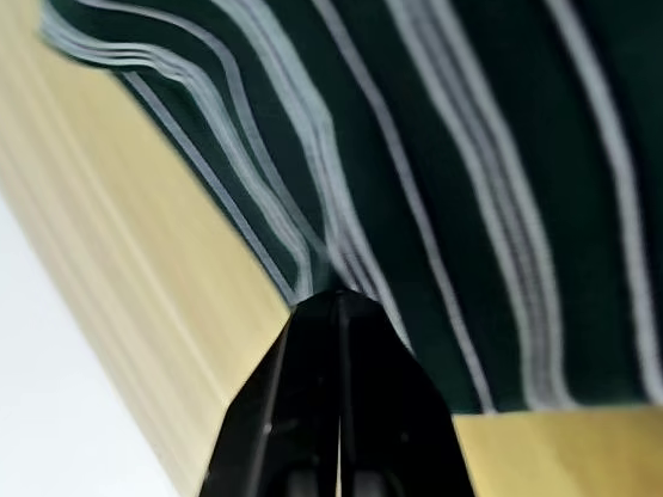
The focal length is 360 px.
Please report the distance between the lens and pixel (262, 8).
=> Pixel (262, 8) has a depth from the camera of 11.9 centimeters.
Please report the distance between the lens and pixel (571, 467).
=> Pixel (571, 467) has a depth from the camera of 11.3 centimeters.
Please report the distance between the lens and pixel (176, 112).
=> Pixel (176, 112) has a depth from the camera of 14.9 centimeters.
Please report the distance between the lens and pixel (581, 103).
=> Pixel (581, 103) has a depth from the camera of 9.3 centimeters.
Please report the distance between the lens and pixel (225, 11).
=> Pixel (225, 11) has a depth from the camera of 12.4 centimeters.
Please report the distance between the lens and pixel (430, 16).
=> Pixel (430, 16) has a depth from the camera of 10.3 centimeters.
